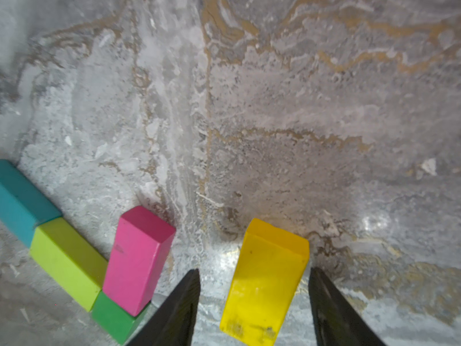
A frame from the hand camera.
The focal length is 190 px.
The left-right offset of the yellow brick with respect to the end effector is 0.4 cm to the right.
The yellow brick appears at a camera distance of 9.3 cm.
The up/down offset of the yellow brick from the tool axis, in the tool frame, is 0.3 cm up.
